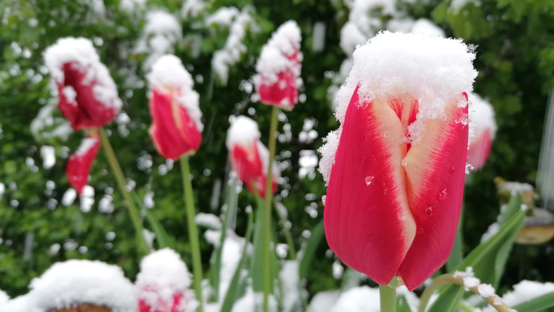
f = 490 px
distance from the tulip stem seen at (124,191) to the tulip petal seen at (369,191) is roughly 20 cm
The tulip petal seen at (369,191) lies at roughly 15 cm from the camera.
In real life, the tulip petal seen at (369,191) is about 6 cm long.
